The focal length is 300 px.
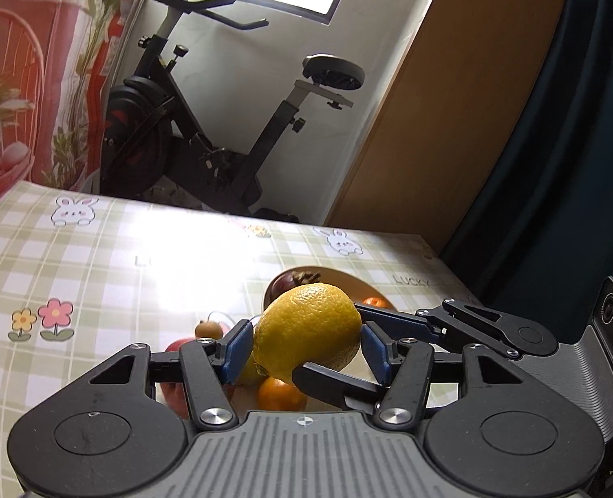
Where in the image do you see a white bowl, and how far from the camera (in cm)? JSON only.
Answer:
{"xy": [353, 282], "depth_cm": 42.3}

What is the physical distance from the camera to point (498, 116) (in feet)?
1.869

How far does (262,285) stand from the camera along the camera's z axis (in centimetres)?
38.8

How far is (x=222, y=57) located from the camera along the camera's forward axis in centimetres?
109.6

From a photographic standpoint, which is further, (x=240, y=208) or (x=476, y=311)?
(x=240, y=208)

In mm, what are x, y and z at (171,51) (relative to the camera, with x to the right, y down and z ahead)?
(-493, -724, 868)

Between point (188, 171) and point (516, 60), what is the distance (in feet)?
3.693

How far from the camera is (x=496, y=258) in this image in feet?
2.057

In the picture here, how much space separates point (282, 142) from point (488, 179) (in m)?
0.927

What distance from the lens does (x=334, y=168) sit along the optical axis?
1.391 metres

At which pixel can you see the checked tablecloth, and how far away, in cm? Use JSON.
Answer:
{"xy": [88, 273], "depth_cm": 28.4}

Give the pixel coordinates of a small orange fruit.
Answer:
(374,302)

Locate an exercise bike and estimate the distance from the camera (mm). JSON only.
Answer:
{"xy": [181, 133], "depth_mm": 995}

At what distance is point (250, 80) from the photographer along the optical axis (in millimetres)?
1151

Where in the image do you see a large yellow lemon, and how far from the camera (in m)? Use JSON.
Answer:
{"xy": [307, 329], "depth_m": 0.144}

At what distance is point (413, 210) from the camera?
72.9 centimetres

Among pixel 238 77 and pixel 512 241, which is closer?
pixel 512 241

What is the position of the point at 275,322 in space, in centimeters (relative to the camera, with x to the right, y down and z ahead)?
(-1.6, 3.7, 14.9)

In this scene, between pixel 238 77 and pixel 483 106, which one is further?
pixel 238 77

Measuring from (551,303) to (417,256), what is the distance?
32.1 centimetres

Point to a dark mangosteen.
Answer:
[283, 287]

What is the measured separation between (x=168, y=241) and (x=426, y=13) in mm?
685

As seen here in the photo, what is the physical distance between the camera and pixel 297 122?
940 millimetres
